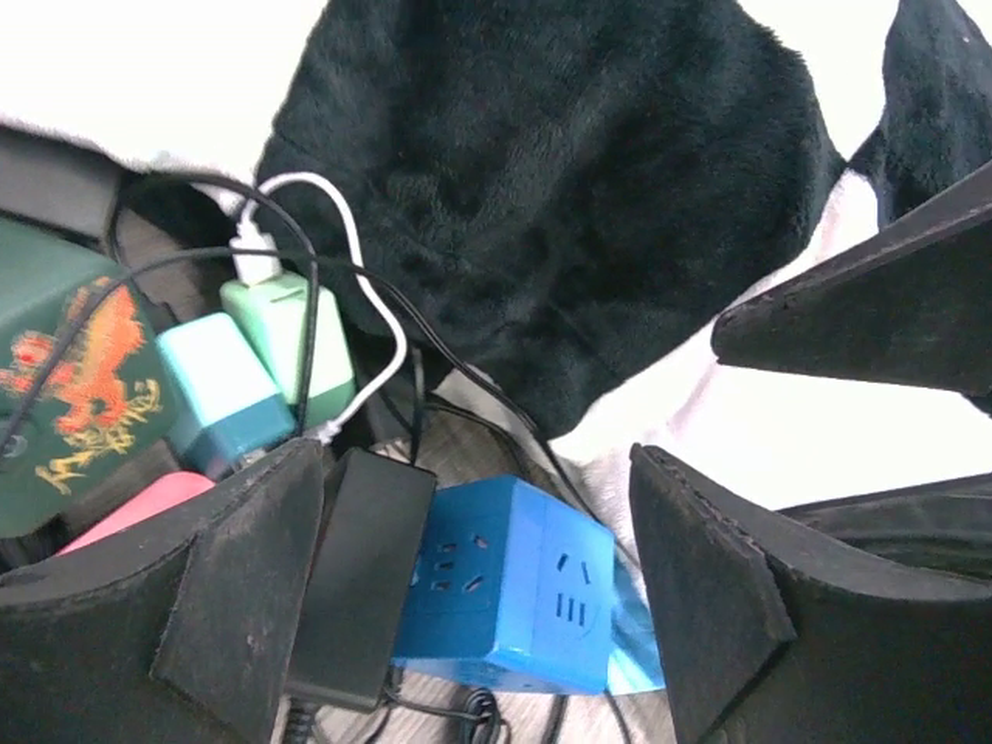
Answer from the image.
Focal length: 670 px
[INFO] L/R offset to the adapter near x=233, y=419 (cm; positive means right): -7
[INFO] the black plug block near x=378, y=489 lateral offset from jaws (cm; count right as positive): -3
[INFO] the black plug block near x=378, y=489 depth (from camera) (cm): 20
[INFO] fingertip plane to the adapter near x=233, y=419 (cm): 4
